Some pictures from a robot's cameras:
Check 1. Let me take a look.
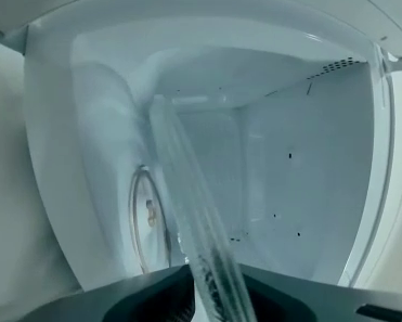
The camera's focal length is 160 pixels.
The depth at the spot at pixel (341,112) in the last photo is 11.1 centimeters.
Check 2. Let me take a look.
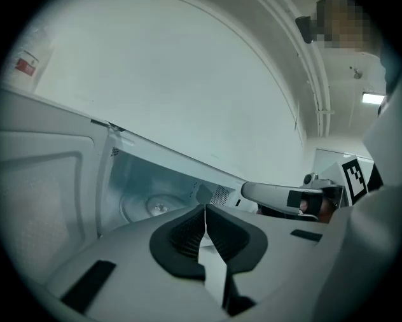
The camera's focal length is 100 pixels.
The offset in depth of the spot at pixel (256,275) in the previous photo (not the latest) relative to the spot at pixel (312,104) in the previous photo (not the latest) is -7.6 centimeters.
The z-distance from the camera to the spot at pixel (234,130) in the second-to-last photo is 28.6 centimeters.
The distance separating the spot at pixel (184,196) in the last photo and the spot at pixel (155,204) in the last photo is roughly 12.9 centimeters.
